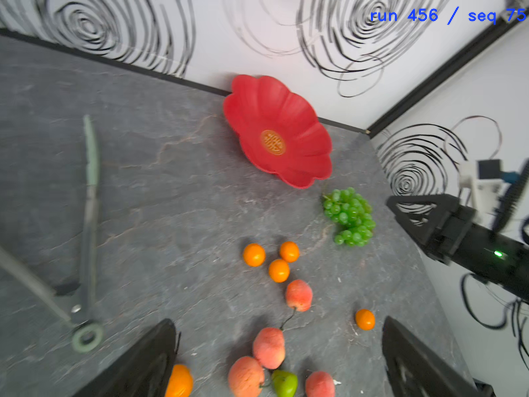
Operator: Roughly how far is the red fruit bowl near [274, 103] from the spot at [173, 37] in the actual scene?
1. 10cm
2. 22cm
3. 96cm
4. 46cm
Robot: 2.
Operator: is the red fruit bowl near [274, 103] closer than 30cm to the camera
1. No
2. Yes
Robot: 1.
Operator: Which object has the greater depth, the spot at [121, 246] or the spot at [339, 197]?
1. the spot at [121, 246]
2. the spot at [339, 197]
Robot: 2.
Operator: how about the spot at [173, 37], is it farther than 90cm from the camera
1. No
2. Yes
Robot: 1.
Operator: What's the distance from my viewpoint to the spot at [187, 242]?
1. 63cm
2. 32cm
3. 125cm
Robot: 2.
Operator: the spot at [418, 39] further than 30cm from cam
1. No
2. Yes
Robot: 2.
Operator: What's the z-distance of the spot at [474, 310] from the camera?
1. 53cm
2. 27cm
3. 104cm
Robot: 1.
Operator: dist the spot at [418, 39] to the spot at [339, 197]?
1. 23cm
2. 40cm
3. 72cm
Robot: 2.
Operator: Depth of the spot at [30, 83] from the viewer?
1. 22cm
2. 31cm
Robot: 2.
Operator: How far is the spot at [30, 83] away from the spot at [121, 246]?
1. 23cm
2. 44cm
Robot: 1.
